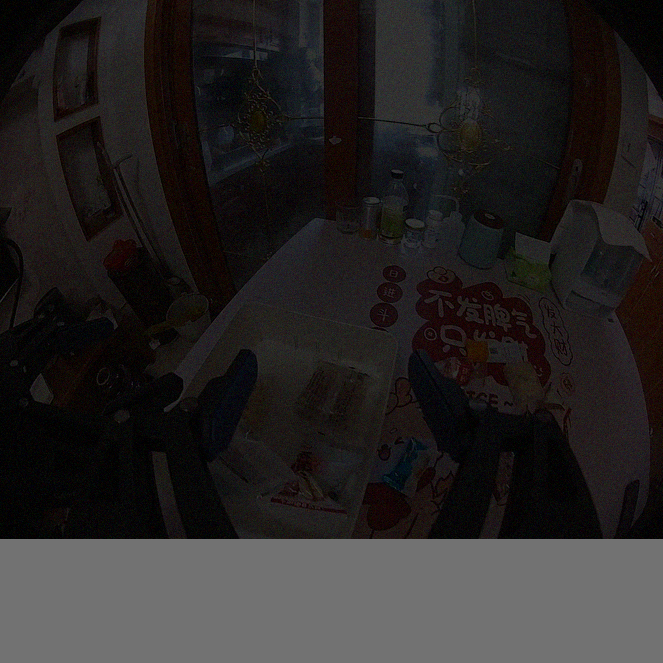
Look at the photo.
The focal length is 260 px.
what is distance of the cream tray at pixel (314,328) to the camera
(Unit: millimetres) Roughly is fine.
377mm.
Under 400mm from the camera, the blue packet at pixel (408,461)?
Yep.
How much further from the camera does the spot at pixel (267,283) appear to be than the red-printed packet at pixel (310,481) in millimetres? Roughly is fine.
336mm.
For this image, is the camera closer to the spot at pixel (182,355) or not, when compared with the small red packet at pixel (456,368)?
Nope.
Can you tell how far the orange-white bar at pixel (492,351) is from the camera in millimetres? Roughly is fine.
385mm.
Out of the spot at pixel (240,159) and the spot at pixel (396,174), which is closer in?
The spot at pixel (396,174).
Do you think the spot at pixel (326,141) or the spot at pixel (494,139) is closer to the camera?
The spot at pixel (494,139).
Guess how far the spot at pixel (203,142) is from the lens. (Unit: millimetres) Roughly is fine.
785mm.
